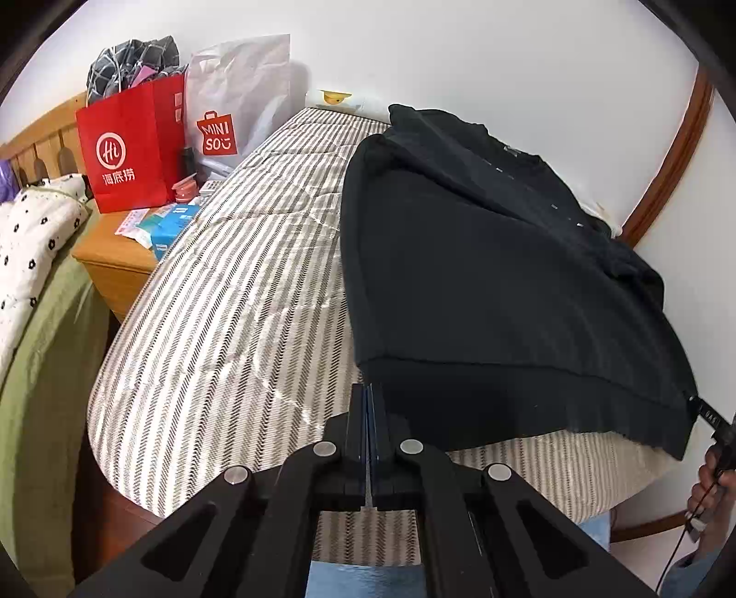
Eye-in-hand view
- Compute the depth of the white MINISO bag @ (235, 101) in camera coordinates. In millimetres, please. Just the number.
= 354
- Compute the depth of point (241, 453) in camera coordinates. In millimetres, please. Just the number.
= 115
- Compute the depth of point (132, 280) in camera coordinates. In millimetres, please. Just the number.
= 375
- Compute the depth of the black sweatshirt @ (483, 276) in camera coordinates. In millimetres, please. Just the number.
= 182
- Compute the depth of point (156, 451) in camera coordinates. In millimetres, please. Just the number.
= 101
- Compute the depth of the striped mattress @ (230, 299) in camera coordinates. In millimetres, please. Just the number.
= 162
